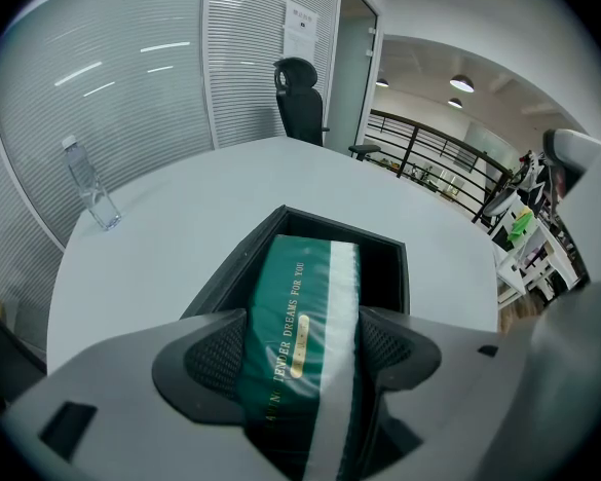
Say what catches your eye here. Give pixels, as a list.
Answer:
- clear water bottle (90, 192)

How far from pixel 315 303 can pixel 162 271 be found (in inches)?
9.48

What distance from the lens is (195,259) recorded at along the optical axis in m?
0.209

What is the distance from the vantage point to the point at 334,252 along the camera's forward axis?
10.4 centimetres

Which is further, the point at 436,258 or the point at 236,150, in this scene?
the point at 236,150

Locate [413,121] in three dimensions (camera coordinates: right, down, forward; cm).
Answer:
(151.3, -156.7, 147.0)

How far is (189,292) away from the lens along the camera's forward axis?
0.574ft

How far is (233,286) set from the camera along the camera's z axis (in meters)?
0.101

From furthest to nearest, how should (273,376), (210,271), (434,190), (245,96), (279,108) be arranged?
(434,190) → (279,108) → (245,96) → (210,271) → (273,376)

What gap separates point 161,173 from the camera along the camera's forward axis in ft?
1.339

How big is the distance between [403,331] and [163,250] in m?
0.319

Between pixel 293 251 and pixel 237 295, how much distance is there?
2.04 inches

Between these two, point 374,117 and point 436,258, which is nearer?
point 436,258

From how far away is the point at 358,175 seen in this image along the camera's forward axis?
439mm

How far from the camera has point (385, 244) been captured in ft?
0.428

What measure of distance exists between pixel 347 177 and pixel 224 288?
0.435 meters

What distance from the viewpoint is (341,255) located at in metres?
0.103

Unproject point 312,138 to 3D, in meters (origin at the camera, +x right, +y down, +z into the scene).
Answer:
(0.065, -0.530, 0.711)
